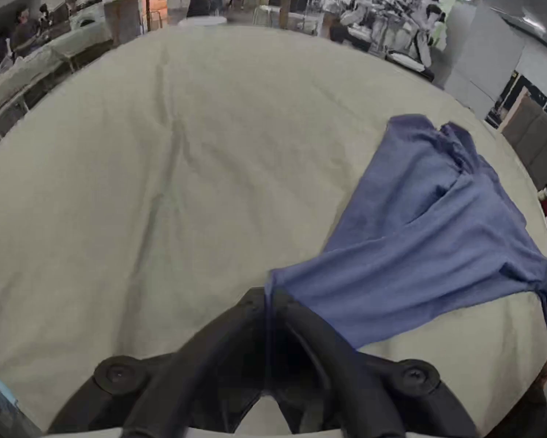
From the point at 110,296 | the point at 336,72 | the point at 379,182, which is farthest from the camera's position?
the point at 336,72

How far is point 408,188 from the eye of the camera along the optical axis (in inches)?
8.61

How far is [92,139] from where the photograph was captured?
0.19 m

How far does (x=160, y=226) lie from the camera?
0.15 meters

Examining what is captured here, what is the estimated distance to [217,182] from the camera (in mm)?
184

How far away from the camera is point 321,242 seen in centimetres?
17.1

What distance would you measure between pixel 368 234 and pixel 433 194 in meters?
0.13

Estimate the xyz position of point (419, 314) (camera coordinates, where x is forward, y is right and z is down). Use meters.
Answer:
(0.150, 0.134, 0.090)

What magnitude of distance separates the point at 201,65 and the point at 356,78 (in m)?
0.36

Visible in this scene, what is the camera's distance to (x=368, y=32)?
2.31 m

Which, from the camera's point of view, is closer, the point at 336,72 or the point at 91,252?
the point at 91,252

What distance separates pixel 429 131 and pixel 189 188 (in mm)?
396

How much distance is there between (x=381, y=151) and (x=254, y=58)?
357mm

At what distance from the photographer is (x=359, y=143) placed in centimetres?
25.1

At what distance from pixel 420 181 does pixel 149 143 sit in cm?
33.1

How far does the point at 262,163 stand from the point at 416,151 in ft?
0.76

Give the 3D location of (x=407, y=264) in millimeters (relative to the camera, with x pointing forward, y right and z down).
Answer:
(168, 126, 45)

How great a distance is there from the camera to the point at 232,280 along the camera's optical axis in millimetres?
144

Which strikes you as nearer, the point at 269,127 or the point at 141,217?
the point at 141,217

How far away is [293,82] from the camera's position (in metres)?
0.32

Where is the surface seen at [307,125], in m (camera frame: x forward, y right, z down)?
(0.253, 0.046, -0.123)

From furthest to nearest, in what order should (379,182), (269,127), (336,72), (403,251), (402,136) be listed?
1. (336,72)
2. (402,136)
3. (269,127)
4. (379,182)
5. (403,251)
